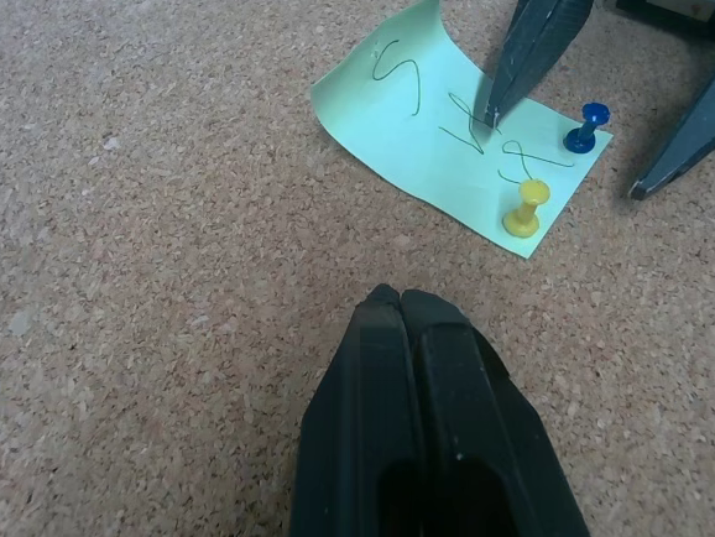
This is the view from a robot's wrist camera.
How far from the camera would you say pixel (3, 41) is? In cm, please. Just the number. 16.0
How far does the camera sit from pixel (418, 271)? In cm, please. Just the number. 11.3
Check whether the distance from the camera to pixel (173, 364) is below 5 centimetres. no
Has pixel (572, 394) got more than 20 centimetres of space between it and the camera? no
